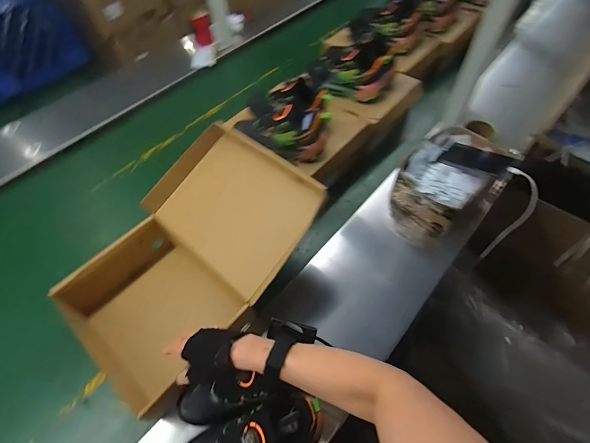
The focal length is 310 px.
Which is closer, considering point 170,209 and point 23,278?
point 170,209

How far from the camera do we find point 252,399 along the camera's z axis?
1.563 feet

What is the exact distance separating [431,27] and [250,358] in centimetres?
113.9

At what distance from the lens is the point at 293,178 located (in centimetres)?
64.5

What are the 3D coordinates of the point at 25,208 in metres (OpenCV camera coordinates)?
(-0.733, -0.035, 0.855)

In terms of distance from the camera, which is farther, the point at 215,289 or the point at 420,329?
the point at 420,329

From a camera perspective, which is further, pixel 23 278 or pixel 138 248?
pixel 23 278

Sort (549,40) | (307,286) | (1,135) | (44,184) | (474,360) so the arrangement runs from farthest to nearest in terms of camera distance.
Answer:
(549,40)
(1,135)
(44,184)
(474,360)
(307,286)

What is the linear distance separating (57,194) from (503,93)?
1.388 m

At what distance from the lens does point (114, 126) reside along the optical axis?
1.006 metres

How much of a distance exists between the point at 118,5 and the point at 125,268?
2213 mm

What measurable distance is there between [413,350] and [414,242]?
0.317m

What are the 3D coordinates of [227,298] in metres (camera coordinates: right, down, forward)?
(-0.145, 0.165, 0.676)

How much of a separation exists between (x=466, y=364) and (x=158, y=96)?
1.241 meters

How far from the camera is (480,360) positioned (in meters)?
0.767

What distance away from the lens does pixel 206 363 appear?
1.746ft

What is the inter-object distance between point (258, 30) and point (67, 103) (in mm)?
780

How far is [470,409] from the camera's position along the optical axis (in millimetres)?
786

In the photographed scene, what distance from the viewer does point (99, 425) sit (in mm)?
570

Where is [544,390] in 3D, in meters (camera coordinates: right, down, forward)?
(0.638, 0.431, 0.805)

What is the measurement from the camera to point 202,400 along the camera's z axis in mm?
513

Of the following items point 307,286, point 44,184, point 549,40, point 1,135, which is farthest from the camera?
point 549,40

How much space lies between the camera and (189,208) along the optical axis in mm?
695
